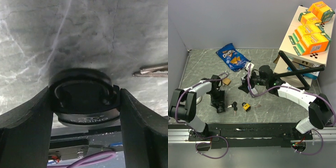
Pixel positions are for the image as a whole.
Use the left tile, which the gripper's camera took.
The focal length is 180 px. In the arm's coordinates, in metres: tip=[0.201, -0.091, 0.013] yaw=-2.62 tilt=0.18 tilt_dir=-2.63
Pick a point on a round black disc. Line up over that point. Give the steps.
Round black disc: at (83, 102)
Spot straight below the gripper: (89, 91)
Gap right in the picture ≈ -0.006 m
Gap up in the picture ≈ 0.003 m
Picture right, in the arm's axes = (cos(yaw), sin(yaw)) = (cos(-2.62), sin(-2.62)) = (-0.867, -0.498)
Picture up, in the arm's axes = (-sin(yaw), cos(yaw)) = (0.498, -0.867)
Move = gap right × picture right + gap up × picture up = -0.006 × (-0.867, -0.498) + 0.003 × (0.498, -0.867) = (0.007, 0.000) m
Target = tip + move = (0.201, -0.091) + (0.007, 0.000) = (0.208, -0.091) m
Distance to move = √(0.007² + 0.000²) = 0.007 m
Lined up already (within 0.02 m)? 0.007 < 0.02, so yes
